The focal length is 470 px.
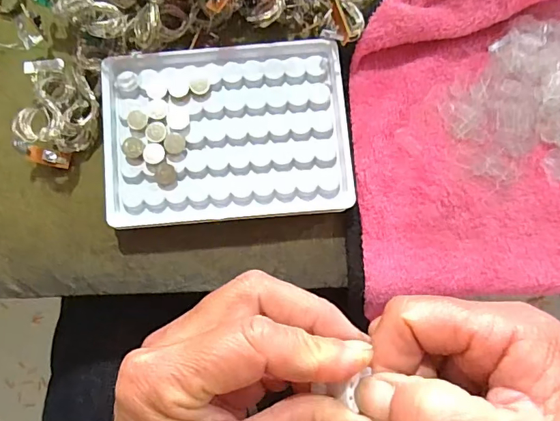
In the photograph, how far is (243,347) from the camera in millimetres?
168

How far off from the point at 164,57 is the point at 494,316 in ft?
0.665

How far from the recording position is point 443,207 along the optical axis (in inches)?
10.33

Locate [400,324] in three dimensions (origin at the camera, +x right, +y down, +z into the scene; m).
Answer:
(0.047, 0.045, 0.190)

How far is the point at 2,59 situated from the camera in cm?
26.5

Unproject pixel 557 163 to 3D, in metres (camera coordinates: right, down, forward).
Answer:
(0.151, -0.026, 0.267)

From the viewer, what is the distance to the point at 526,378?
6.78 inches

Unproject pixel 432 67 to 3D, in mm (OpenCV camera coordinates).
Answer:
(86, -81, 272)

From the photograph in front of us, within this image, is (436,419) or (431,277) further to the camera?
(431,277)

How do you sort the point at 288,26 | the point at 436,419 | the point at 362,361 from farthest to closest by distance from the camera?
the point at 288,26 → the point at 362,361 → the point at 436,419

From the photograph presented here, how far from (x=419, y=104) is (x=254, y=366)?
17.7 centimetres

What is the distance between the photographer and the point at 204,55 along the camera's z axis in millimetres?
256

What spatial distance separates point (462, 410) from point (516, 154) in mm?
161

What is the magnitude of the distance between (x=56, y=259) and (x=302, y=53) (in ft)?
0.579

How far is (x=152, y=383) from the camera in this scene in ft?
0.540

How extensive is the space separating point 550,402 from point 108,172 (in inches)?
8.39

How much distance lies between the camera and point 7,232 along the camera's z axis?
251 millimetres

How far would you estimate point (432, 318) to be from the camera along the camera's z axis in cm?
18.6

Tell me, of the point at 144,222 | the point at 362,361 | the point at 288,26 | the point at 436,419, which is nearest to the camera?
the point at 436,419

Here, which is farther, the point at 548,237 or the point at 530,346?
the point at 548,237

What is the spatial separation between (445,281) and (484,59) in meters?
0.127

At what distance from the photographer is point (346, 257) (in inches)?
10.17
